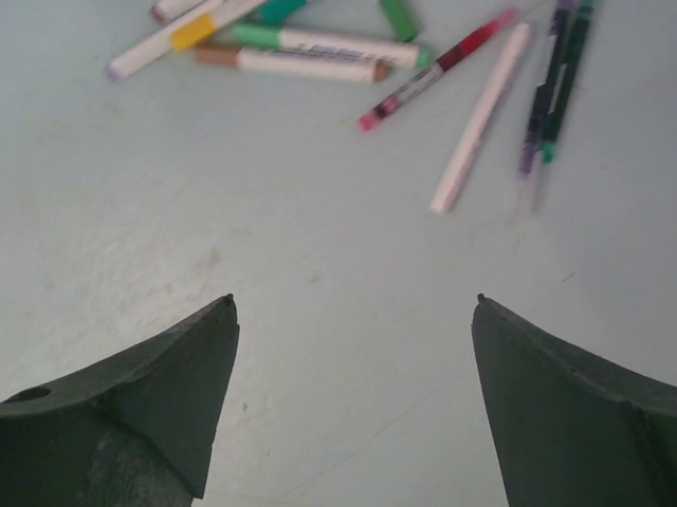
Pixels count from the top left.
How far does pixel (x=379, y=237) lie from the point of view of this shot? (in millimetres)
300 millimetres
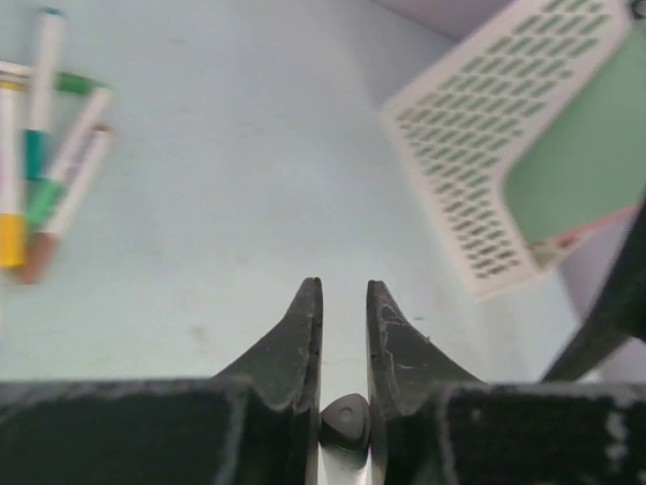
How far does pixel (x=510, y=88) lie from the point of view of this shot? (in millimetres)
481 millimetres
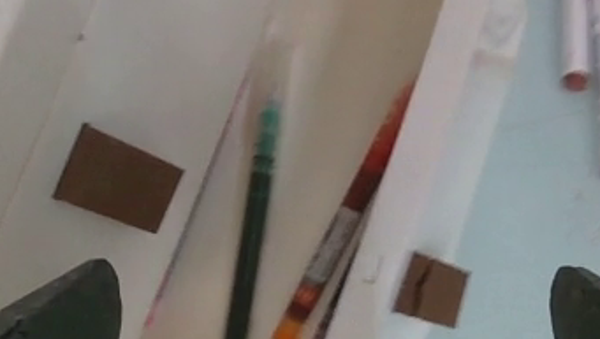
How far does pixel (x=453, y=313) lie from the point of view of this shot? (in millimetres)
246 millimetres
